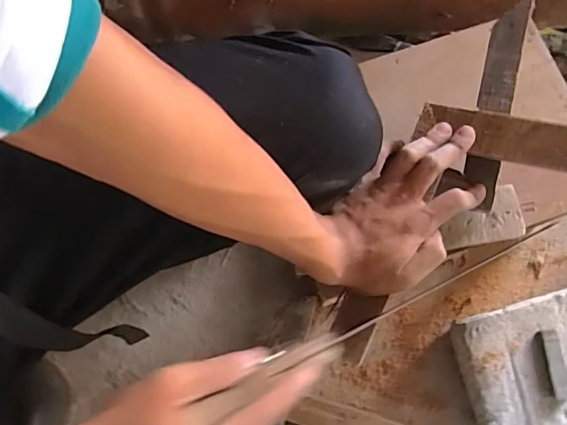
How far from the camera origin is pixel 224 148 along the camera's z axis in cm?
23.9

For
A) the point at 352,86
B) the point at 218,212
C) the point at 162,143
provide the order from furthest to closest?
the point at 352,86
the point at 218,212
the point at 162,143

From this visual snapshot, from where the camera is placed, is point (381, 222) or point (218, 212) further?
point (381, 222)

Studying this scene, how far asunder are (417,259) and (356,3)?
0.486m

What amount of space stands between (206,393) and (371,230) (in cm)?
16.9

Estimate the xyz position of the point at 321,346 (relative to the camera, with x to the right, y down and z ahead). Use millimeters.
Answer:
(29, 97, 355)

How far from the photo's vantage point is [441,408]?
0.626 metres

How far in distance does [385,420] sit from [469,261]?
0.243 metres

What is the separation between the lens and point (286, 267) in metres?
0.689

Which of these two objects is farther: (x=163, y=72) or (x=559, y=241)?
(x=559, y=241)

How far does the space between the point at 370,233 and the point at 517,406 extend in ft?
1.136

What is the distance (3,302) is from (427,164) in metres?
0.342

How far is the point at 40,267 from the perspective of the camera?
39.4cm

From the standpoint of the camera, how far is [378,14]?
2.347ft

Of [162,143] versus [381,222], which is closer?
[162,143]

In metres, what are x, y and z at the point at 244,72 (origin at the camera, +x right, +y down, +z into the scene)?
(-0.028, -0.101, 0.343)

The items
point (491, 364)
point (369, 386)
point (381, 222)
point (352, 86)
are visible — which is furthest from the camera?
point (369, 386)

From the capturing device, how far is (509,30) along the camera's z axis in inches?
16.64

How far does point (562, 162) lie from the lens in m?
0.376

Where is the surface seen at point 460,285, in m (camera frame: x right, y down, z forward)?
(0.248, 0.102, 0.658)

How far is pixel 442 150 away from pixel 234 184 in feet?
0.702

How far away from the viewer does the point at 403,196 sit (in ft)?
1.285

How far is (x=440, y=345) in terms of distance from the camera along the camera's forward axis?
0.646 meters
